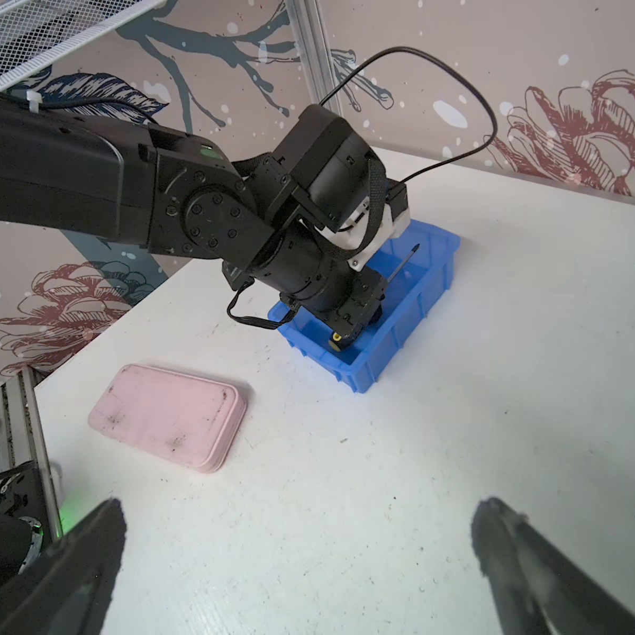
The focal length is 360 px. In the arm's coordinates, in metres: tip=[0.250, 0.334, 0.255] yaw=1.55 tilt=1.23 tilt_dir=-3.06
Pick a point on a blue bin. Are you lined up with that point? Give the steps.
Blue bin: at (421, 283)
Where the gripper would land if lowered vertically: (391, 611)
Error right in the picture: about 0.081 m
Error up in the picture: about 0.245 m
Picture right, in the arm's axes = (cos(yaw), sin(yaw)) = (cos(1.55), sin(1.55)) = (0.021, 1.000)
Picture up, in the arm's axes = (-sin(yaw), cos(yaw)) = (-1.000, 0.021)
Move = error right * picture right + error up * picture up = 0.081 * (0.021, 1.000) + 0.245 * (-1.000, 0.021) = (-0.243, 0.086) m
Goal = tip + move = (0.250, 0.334) + (-0.243, 0.086) = (0.007, 0.420) m
Length of the move = sqrt((-0.243)^2 + 0.086^2) = 0.258 m
Lined up (within 0.02 m)? 0.258 >= 0.02, so no
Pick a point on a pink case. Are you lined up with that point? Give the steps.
Pink case: at (171, 413)
Where the gripper would land if lowered vertically: (391, 611)
Error right in the picture: about -0.218 m
Error up in the picture: about 0.174 m
Picture right, in the arm's axes = (cos(yaw), sin(yaw)) = (cos(1.55), sin(1.55)) = (0.021, 1.000)
Picture up, in the arm's axes = (-sin(yaw), cos(yaw)) = (-1.000, 0.021)
Move = error right * picture right + error up * picture up = -0.218 * (0.021, 1.000) + 0.174 * (-1.000, 0.021) = (-0.179, -0.214) m
Goal = tip + move = (0.250, 0.334) + (-0.179, -0.214) = (0.071, 0.120) m
Length of the move = sqrt((-0.179)^2 + (-0.214)^2) = 0.279 m
Lined up (within 0.02 m)? 0.279 >= 0.02, so no
